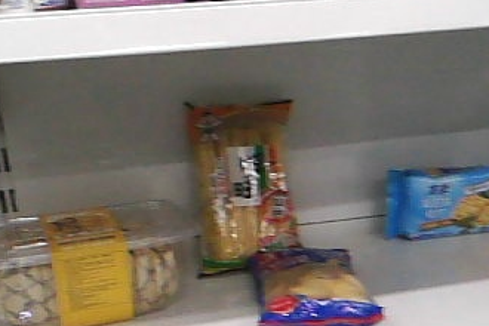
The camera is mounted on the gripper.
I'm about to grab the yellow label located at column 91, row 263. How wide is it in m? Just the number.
0.071
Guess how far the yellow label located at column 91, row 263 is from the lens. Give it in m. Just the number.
0.699
